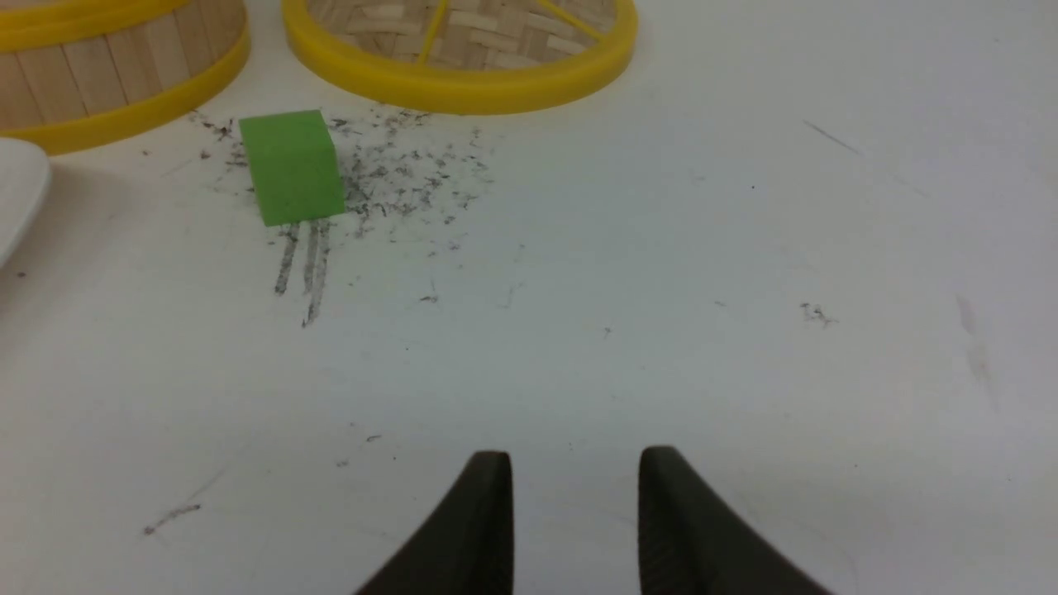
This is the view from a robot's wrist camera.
width of the cube at pixel (292, 164), in cm?
Roughly 3.6 centimetres

